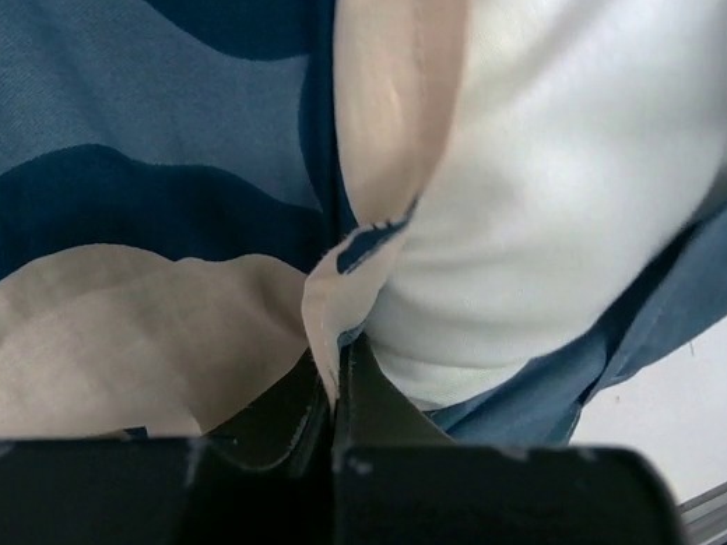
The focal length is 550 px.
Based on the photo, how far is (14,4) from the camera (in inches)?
4.95

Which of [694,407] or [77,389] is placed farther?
[694,407]

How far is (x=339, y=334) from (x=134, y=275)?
0.218ft

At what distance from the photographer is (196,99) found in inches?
5.75

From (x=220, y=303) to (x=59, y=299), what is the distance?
4.3cm

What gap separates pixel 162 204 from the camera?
0.503ft

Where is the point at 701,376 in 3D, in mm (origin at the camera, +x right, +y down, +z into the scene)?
(236, 73, 380)

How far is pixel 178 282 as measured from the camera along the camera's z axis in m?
0.161

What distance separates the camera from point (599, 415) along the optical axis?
1.079ft

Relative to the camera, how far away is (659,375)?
357 millimetres

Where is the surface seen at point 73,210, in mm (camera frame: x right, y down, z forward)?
(-78, -17, 146)

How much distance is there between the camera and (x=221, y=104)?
0.148 meters

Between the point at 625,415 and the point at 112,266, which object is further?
the point at 625,415

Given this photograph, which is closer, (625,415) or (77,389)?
(77,389)

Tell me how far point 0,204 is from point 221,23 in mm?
73

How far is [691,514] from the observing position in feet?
1.286

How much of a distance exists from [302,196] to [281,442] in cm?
10.3
